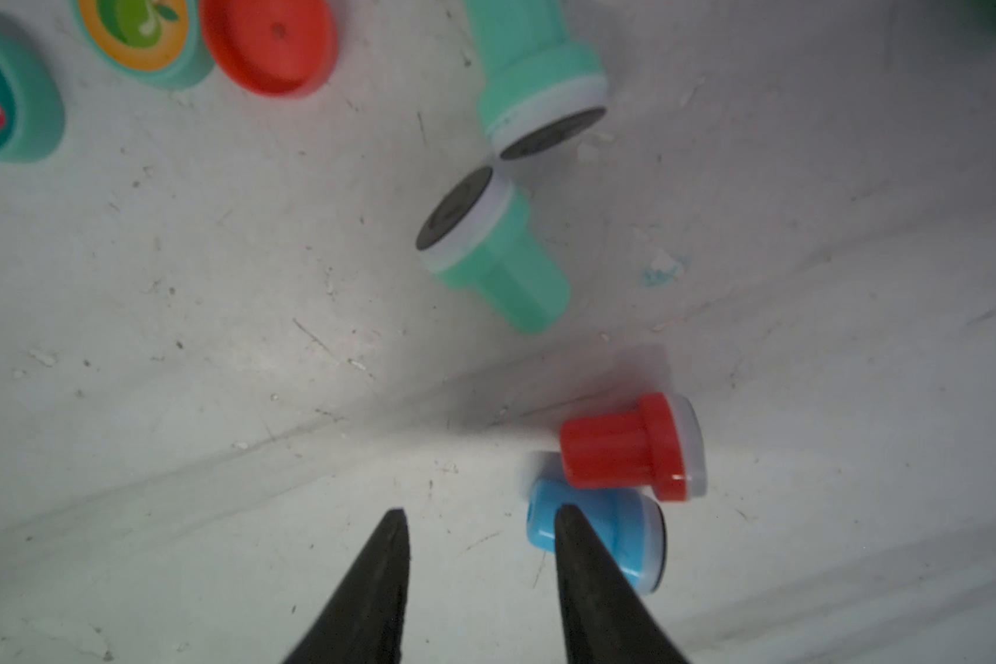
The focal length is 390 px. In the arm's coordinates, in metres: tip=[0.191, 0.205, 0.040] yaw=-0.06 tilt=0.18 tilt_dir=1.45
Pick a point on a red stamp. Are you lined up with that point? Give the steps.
Red stamp: at (630, 448)
Going straight down, the gripper lands at: (480, 449)
Error right in the image ≈ 0.040 m
Error up in the image ≈ 0.012 m
Image right, in the arm's axes = (cos(yaw), sin(yaw)) = (cos(-0.06), sin(-0.06)) = (0.998, -0.060)
Image up, in the arm's axes = (-sin(yaw), cos(yaw)) = (0.060, 0.998)
Move = error right × image right + error up × image up = 0.040 × (0.998, -0.060) + 0.012 × (0.060, 0.998) = (0.041, 0.010) m
Target = tip + move = (0.191, 0.205) + (0.041, 0.010) = (0.232, 0.215) m
Length of the move = √(0.041² + 0.010²) = 0.042 m
Lined up (within 0.02 m)? 0.042 ≥ 0.02, so no
